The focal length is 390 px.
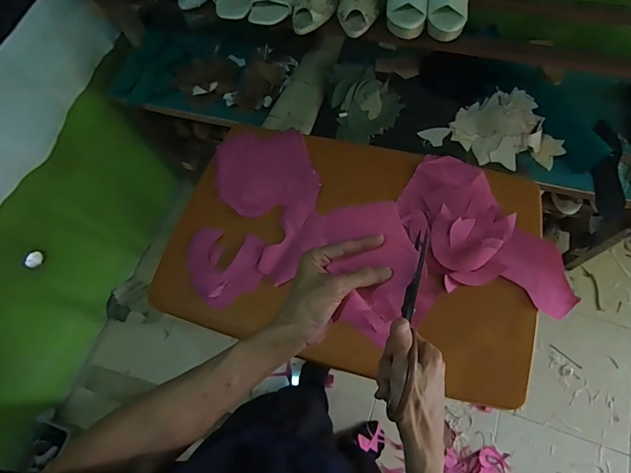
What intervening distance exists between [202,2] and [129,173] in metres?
0.696

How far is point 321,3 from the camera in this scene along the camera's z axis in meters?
0.797

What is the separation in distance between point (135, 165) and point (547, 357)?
156.3 centimetres

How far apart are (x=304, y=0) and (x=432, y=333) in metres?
0.722

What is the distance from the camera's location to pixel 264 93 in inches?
41.69

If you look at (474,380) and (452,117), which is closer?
(474,380)

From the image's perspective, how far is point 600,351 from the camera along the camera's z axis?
4.226 feet

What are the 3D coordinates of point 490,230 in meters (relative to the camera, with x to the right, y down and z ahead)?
(0.351, -0.013, 0.754)

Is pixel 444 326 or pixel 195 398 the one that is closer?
pixel 195 398

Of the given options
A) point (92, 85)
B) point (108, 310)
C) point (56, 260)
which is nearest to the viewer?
point (92, 85)

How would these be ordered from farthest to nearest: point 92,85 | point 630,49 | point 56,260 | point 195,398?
1. point 56,260
2. point 92,85
3. point 630,49
4. point 195,398

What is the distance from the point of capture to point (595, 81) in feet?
3.256

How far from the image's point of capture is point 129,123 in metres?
1.257

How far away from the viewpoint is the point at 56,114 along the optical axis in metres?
1.067

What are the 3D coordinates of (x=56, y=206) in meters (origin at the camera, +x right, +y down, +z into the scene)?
(-0.755, -0.090, 1.188)

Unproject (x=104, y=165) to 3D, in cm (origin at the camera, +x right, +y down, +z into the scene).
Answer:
(-66.3, -22.8, 126.2)

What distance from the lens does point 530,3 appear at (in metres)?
0.836

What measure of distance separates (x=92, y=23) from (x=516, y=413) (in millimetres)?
1727

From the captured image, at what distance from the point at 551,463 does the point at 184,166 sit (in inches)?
63.09

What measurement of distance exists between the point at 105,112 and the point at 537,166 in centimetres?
120.5

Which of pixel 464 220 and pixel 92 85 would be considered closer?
pixel 464 220

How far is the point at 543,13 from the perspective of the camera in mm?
843

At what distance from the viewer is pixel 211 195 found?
33.61 inches
